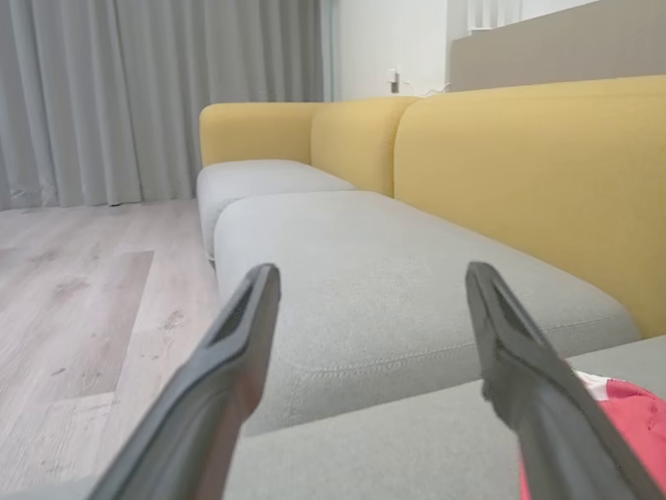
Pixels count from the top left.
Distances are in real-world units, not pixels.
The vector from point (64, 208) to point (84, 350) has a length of 7 feet.
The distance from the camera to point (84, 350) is 4 feet.
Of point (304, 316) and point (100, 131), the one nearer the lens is point (304, 316).
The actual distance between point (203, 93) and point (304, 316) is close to 10 feet.
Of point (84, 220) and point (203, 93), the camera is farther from point (203, 93).
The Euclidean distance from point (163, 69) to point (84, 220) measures 4 feet.
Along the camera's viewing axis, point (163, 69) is 10 feet out.
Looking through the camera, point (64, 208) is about 10 feet away.
